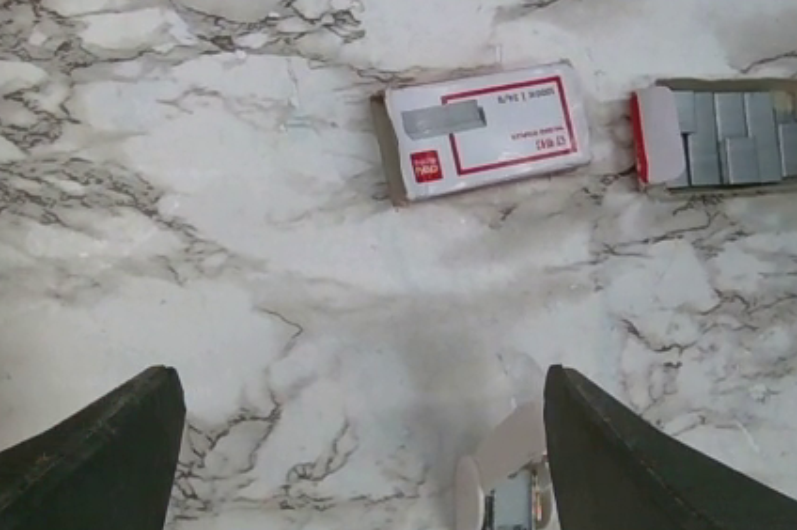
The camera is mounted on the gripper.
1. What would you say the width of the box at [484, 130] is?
approximately 0.036 meters
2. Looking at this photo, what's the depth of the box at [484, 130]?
approximately 0.272 meters
